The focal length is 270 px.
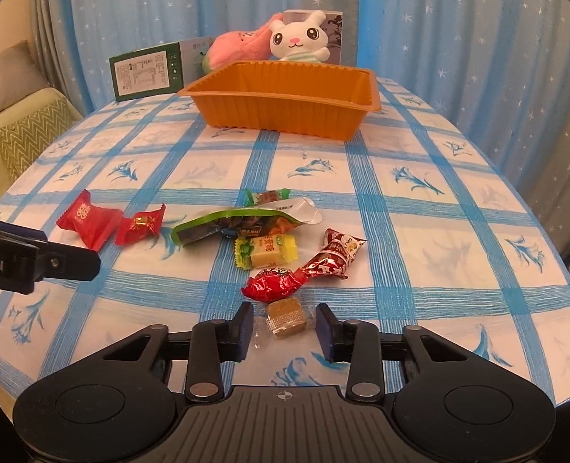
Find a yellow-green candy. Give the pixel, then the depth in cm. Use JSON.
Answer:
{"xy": [266, 250], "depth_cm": 19.3}

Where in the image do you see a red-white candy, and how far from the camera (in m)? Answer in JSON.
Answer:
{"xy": [335, 252], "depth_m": 0.187}

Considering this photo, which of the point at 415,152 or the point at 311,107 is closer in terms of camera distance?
the point at 311,107

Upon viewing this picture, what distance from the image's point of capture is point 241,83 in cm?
47.5

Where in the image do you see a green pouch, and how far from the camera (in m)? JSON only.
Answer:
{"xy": [240, 225], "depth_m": 0.205}

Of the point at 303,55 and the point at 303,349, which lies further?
the point at 303,55

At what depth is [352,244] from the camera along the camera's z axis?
0.643 feet

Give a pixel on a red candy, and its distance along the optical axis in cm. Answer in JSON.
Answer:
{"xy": [273, 285], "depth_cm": 16.6}

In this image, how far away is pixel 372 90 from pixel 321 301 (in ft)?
1.012

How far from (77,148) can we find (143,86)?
0.856 feet

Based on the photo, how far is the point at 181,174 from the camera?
0.961 feet

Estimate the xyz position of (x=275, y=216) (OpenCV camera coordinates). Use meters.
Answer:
(-0.007, -0.011, 0.205)

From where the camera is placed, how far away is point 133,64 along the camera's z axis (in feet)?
1.628

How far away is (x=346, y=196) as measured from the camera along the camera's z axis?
0.262 m

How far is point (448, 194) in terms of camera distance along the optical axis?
0.269m

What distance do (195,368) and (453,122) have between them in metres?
0.922

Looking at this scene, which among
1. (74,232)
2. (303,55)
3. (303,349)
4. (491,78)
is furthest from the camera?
(491,78)

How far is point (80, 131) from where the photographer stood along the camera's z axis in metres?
0.432

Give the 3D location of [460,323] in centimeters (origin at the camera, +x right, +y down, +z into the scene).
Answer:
(12.3, 6.4, 15.8)

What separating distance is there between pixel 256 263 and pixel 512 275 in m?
0.226

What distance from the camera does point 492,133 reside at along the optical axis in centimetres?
68.4

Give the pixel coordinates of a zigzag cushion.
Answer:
(30, 136)
